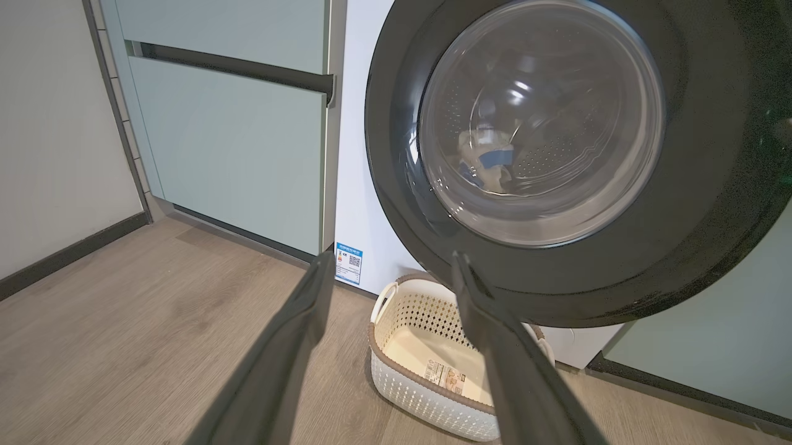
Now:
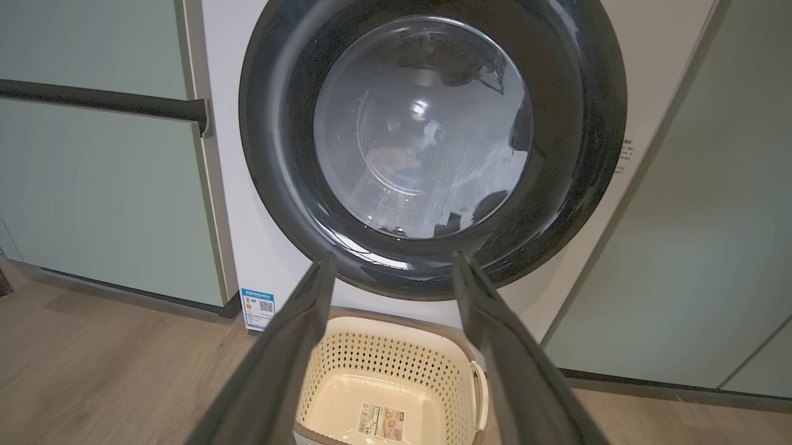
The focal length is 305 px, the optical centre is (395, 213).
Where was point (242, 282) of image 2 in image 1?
[338, 237]
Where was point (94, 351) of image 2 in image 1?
[215, 277]
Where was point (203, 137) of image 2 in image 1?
[328, 107]
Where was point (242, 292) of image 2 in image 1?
[337, 245]
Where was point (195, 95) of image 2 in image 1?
[328, 70]
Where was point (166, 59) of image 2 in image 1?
[308, 40]
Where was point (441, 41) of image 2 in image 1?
[555, 26]
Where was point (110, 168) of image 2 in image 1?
[249, 129]
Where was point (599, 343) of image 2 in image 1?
[676, 349]
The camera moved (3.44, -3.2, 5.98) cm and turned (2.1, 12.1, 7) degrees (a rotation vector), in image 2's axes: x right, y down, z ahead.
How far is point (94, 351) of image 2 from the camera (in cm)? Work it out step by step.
In image 1: (215, 277)
Lens distortion: too large to triangulate
Depth ≈ 60.2 cm
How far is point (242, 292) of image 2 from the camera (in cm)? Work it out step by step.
In image 1: (337, 245)
Lens distortion: small
Corrected for the turn = (337, 245) rotated by (-2.1, -12.1, -7) degrees = (272, 270)
Disparity in x = 272 - 242 = 30 px
Pixels from centre = 272 - 395 = -123 px
Depth = (focal length * move right - pixels from centre * move ahead) / disparity = (305 * 3.44 - (-123) * 5.98) / 30 = (1049.2 - (-735.54)) / 30 = 1784.74 / 30 = 59.5 cm
